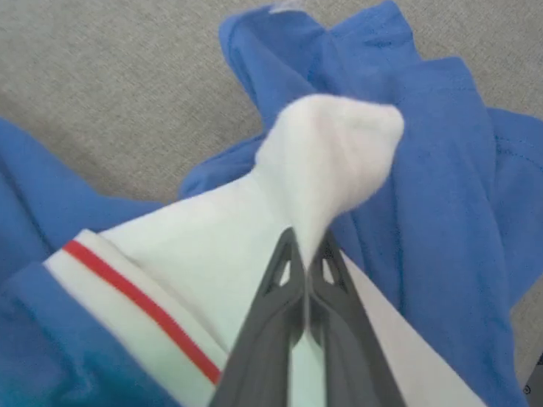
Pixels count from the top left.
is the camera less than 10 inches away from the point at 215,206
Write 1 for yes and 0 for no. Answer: 1
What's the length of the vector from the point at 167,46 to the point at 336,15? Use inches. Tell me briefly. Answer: From the point at 167,46 to the point at 336,15 it is 3.6 inches.
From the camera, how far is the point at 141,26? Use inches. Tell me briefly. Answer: The camera sees the point at 141,26 at a depth of 7.5 inches.
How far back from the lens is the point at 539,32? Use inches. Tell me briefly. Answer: The point at 539,32 lies at roughly 7.9 inches from the camera.
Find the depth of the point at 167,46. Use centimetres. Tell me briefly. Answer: The camera is separated from the point at 167,46 by 18.5 centimetres.
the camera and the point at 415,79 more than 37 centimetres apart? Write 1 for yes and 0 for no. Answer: 0
